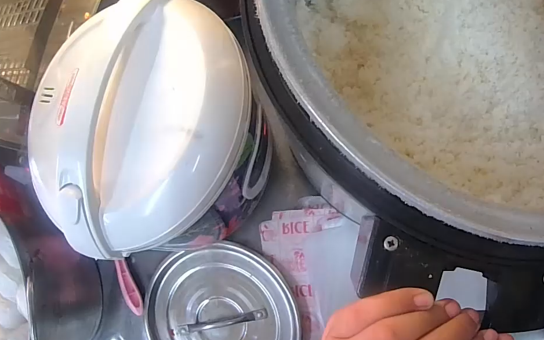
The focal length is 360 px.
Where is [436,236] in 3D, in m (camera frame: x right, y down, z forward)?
(0.084, 0.035, 0.169)

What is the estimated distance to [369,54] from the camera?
32.3 centimetres

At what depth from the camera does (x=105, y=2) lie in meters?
0.428

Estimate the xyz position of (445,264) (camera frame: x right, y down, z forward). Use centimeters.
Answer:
(8.9, 5.1, 16.7)

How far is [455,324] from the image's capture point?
5.80 inches

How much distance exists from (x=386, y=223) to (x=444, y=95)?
22.9cm

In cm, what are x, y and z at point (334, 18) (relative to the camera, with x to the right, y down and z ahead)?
(5.4, -14.4, 31.6)

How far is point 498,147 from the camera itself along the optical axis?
0.892 feet

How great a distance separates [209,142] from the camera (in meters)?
0.281

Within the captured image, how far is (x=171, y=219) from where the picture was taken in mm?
289

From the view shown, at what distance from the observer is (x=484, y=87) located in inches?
12.85

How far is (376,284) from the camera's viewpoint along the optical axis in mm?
170

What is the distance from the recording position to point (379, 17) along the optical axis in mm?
301
